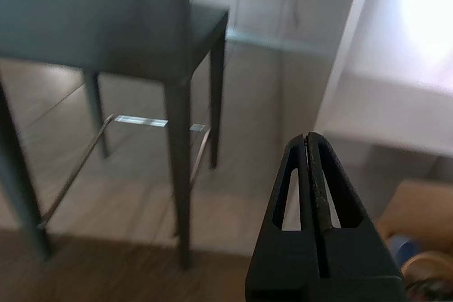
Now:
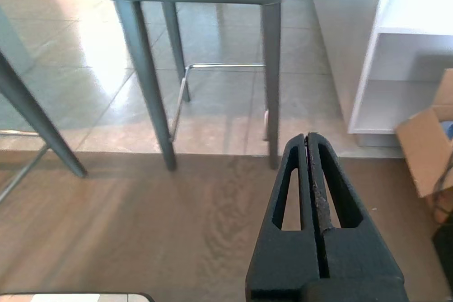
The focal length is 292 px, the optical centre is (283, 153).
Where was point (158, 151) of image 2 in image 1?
hidden
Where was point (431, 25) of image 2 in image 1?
[384, 133]
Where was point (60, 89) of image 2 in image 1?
out of view
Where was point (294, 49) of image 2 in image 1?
[251, 107]
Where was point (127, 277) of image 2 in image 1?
out of view
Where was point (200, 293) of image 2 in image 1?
out of view
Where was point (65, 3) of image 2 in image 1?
hidden
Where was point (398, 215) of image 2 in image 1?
out of view
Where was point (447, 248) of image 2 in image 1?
out of view
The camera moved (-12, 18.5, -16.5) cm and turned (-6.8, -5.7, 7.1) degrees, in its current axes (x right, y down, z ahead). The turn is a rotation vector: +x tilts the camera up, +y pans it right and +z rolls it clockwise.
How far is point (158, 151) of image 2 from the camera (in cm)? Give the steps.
Same point in image 1: hidden, so can't triangulate
Depth ≈ 103.3 cm
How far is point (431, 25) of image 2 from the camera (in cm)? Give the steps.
Same point in image 1: (384, 133)
Lens distortion: small
With the camera's turn undone = (384, 133) rotated by (6.8, 5.7, -7.1) degrees = (414, 81)
Shift in y = 81 - 25 = 56 px
Pixels from centre = 81 - 153 = -72 px
Depth = (focal length · move down - pixels from centre · move ahead) / shift = (292 · 18.5 - (-72) · (-16.5)) / 56 = (5402 - 1188) / 56 = 4214 / 56 = 75.2 cm
